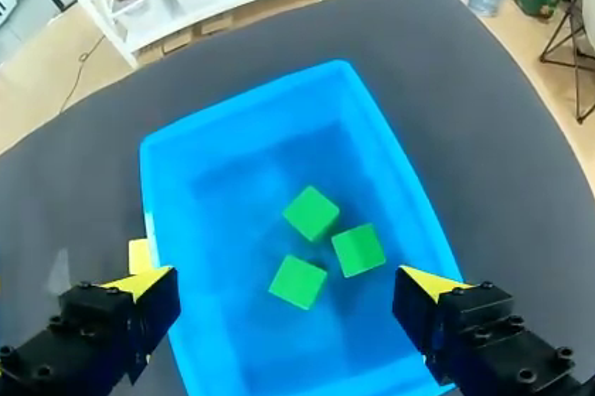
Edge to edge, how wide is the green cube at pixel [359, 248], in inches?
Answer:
1.1 inches
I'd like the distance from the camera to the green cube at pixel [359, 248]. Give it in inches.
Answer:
7.4 inches
